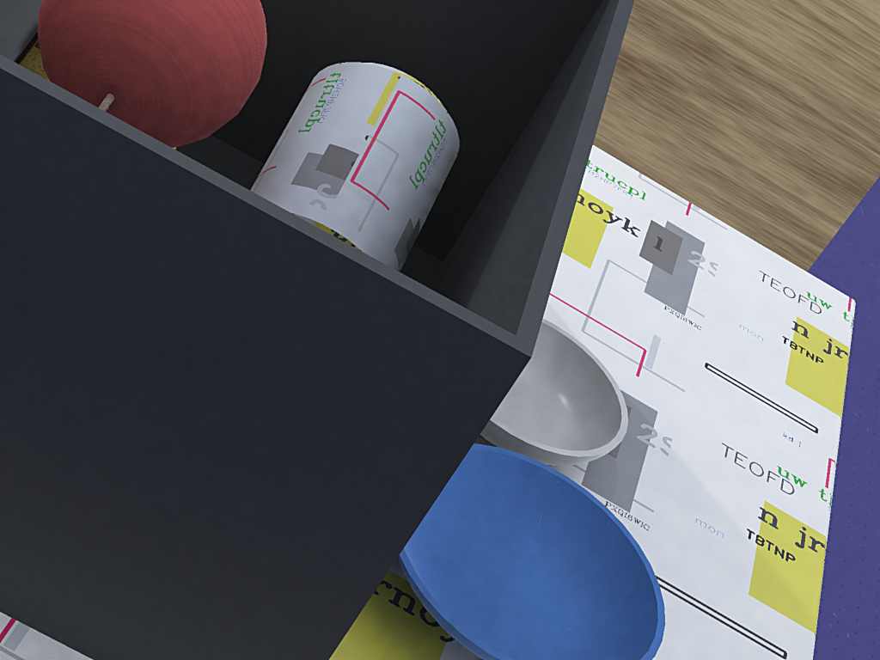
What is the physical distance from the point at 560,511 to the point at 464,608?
0.07 m

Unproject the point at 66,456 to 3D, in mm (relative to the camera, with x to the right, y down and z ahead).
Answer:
(-104, 35, 517)

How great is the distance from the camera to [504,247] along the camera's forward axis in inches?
23.78

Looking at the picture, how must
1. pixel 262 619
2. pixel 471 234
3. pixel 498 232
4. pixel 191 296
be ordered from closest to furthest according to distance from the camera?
pixel 191 296 → pixel 262 619 → pixel 498 232 → pixel 471 234

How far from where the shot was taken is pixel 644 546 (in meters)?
0.72

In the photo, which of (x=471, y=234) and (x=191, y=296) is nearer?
(x=191, y=296)

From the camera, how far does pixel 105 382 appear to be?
50.0 cm

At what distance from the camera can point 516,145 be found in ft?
2.49

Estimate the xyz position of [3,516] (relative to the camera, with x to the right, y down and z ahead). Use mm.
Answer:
(-126, 54, 533)

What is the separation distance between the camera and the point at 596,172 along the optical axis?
94.0 cm

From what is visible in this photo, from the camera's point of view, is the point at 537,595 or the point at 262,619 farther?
the point at 537,595

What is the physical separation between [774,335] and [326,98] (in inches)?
12.67

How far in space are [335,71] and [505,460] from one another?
0.16 m

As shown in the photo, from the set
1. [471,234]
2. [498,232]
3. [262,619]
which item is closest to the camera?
[262,619]

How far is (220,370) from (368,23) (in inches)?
11.68

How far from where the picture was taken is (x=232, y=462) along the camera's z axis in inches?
19.92

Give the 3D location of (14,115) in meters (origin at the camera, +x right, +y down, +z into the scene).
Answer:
(-0.106, -0.054, 0.462)

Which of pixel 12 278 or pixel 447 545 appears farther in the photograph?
pixel 447 545

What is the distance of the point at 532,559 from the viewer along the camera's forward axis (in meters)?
0.68

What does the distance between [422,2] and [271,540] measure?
0.30 metres

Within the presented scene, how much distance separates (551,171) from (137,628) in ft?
0.63

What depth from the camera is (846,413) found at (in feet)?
7.37

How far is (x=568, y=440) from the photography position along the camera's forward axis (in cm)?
74.6
